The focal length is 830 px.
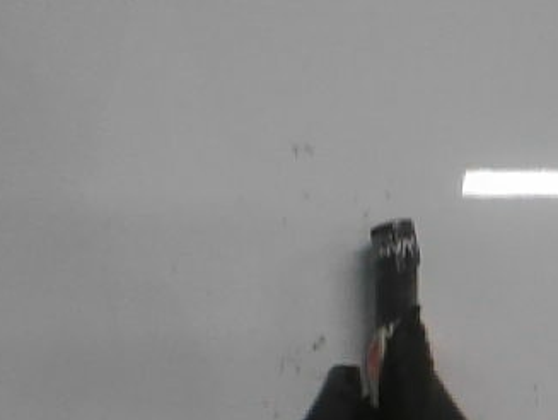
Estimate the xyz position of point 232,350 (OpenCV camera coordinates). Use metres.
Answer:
(-0.021, 0.066, 0.394)

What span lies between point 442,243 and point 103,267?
0.519 feet

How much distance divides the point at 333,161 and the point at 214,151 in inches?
2.18

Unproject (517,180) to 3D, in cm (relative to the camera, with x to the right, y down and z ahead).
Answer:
(10.9, -1.4, 37.3)

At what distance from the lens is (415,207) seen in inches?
14.96

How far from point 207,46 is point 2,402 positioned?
0.191 meters

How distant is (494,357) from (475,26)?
152 millimetres

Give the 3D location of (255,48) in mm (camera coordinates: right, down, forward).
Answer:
(-10, -74, 390)

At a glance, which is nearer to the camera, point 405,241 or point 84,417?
point 405,241

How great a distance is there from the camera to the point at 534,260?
37.2cm

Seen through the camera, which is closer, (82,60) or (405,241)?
(405,241)

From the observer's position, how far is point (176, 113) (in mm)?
396

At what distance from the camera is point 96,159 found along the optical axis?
402 millimetres

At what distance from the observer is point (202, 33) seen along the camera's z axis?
39.4 centimetres

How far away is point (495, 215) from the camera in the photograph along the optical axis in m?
0.375

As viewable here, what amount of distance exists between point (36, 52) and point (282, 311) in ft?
0.537

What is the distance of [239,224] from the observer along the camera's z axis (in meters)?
0.393

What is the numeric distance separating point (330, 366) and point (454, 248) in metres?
0.080

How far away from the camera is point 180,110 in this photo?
0.396m

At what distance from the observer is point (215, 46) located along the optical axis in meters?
0.393
